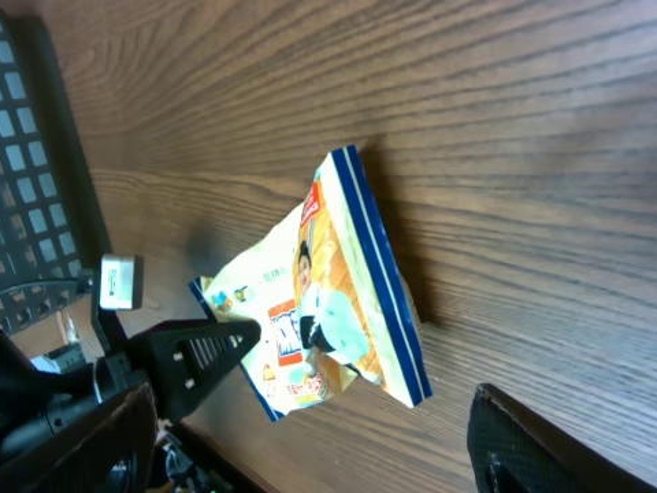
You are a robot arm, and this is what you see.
I want to know the distance between the gripper fingertips and the snack packet. (Unit: millimeters) Leave out the unit.

133

